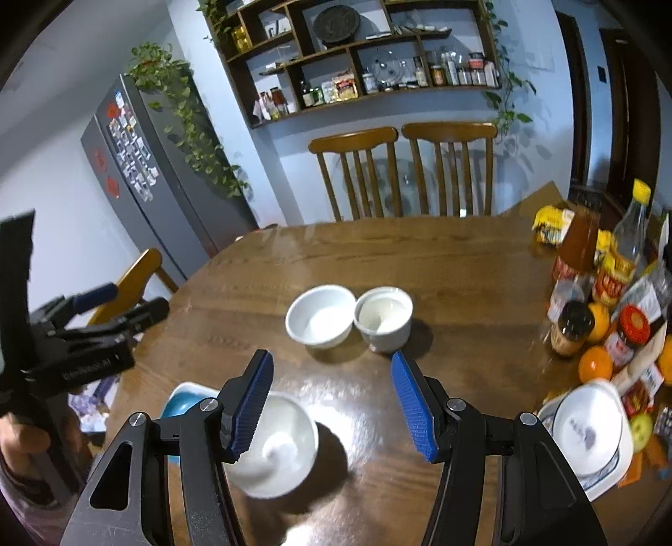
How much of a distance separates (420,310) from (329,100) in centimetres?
117.3

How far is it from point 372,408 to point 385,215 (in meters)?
1.251

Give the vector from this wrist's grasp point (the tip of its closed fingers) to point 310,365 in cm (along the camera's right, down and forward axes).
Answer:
(-3.8, 8.6, 26.8)

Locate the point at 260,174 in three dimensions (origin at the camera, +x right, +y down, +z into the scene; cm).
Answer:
(-43.3, -66.8, 138.5)

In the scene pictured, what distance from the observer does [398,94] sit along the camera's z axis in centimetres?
98.4

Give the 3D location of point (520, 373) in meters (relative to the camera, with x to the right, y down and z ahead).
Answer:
(0.261, 0.120, 0.279)

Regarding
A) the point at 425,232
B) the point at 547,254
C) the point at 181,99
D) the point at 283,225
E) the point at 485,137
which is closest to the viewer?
the point at 547,254

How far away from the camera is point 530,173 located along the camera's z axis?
3.285 ft

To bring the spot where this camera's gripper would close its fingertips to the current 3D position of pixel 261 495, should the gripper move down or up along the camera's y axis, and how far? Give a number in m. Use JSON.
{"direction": "down", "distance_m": 0.203}

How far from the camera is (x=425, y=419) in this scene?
0.077 meters

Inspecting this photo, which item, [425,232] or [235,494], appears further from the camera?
[425,232]

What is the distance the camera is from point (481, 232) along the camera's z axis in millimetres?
510

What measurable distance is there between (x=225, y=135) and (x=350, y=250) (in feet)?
4.024

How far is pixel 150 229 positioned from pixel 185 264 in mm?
349

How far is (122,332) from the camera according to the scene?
114 mm

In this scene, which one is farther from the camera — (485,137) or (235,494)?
(485,137)

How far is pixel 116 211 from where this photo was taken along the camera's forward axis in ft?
4.403

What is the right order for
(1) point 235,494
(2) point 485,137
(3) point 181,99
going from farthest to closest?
(3) point 181,99, (2) point 485,137, (1) point 235,494

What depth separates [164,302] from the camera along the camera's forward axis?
16.9 cm

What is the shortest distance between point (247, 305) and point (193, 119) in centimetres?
124.4

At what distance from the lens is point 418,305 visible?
42.4 cm

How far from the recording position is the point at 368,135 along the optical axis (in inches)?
40.59

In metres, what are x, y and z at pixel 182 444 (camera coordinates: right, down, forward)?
(-0.045, 0.047, 0.057)

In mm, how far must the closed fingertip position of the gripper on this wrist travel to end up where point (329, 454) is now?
237

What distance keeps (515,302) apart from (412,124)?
3.114 ft

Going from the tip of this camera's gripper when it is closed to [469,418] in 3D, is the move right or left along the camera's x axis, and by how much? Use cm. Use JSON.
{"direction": "right", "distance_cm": 4.5}

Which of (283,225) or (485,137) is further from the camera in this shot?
(283,225)
